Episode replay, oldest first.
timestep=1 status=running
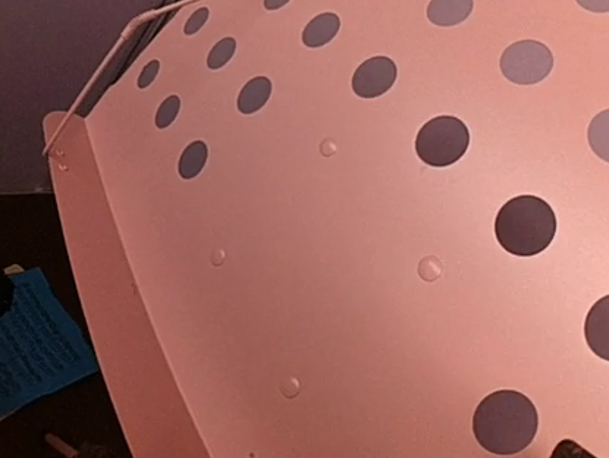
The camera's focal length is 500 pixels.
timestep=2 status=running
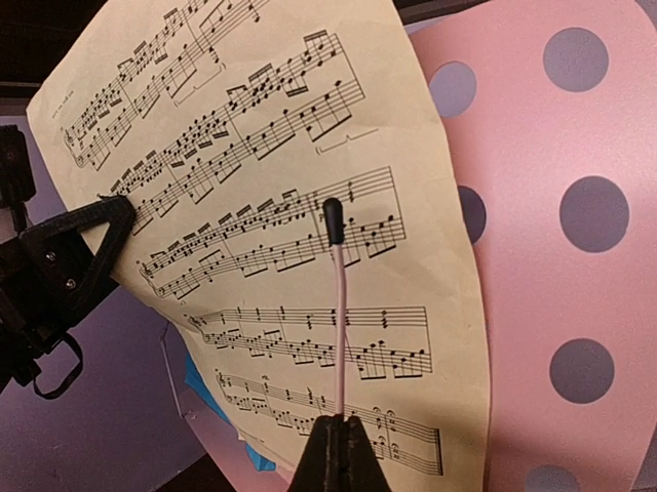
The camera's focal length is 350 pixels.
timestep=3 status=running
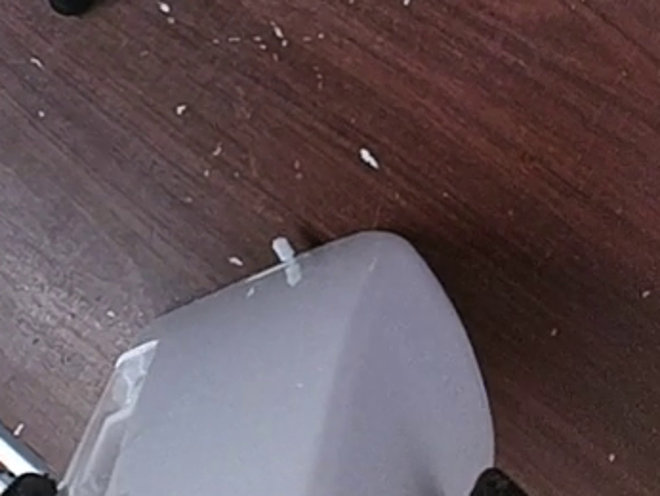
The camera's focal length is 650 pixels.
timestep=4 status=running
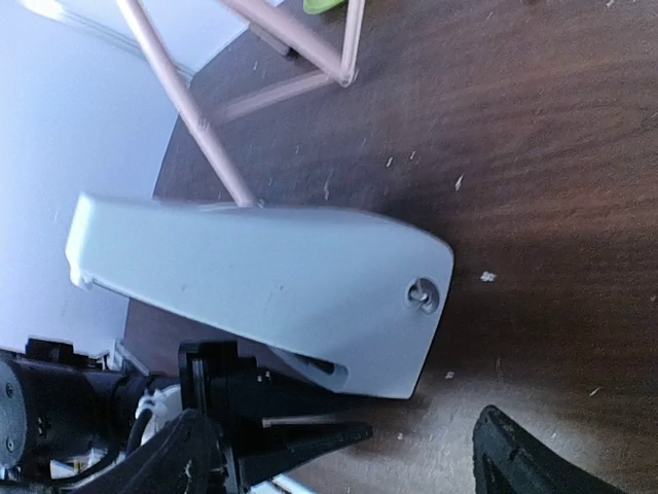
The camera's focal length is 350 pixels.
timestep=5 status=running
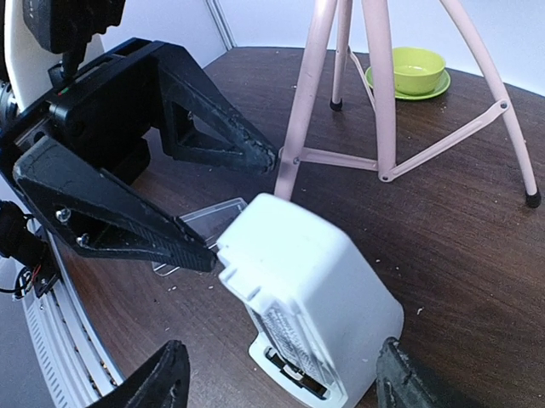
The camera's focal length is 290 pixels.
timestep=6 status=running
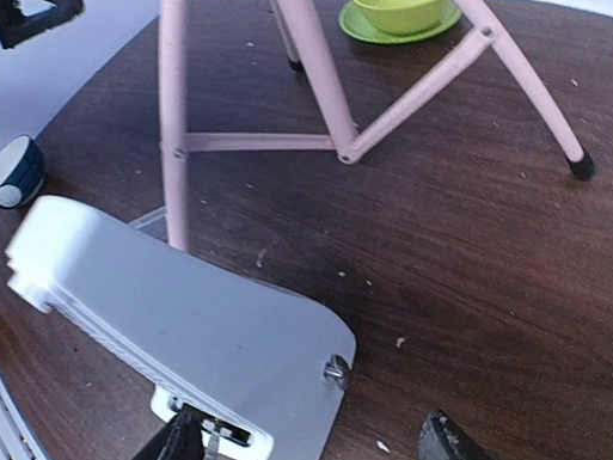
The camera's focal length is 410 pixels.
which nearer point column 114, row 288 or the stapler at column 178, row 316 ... point column 114, row 288
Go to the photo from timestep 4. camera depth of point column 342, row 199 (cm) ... 30.1
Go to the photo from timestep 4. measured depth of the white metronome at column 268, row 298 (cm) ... 14.5
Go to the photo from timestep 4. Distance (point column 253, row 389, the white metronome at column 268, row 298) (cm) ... 5.5
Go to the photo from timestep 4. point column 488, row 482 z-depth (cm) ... 7.6
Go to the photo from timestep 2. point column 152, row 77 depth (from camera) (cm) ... 12.9
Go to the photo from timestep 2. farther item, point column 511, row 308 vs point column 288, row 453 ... point column 288, row 453
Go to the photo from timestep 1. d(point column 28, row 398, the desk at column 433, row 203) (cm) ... 62.9
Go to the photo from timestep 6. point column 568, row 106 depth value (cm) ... 30.5
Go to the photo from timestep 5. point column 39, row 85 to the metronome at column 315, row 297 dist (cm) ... 15.8
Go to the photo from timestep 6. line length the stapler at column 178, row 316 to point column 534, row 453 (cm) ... 21.1
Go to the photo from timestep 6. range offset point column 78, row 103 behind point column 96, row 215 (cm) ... 51.9
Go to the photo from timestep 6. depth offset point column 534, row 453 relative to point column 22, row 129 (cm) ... -43.6
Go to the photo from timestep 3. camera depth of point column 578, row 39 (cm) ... 24.8
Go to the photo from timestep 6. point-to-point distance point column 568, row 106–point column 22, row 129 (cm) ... 84.6
